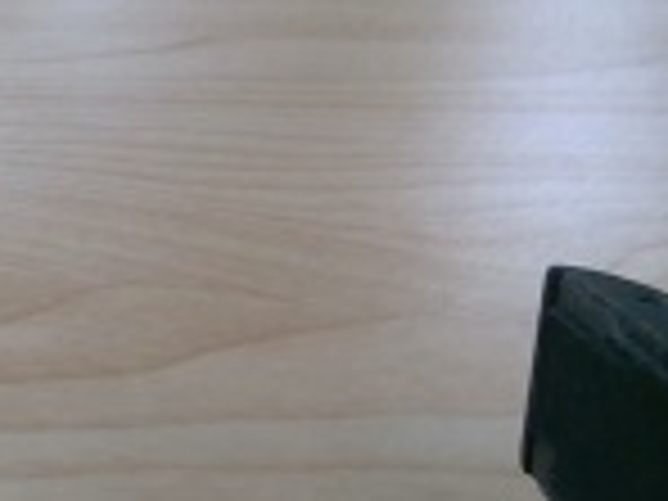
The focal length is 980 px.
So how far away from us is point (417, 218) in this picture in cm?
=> The depth is 20.0 cm.
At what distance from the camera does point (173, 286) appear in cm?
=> It's about 18.5 cm away.
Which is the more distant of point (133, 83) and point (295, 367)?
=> That's point (133, 83).
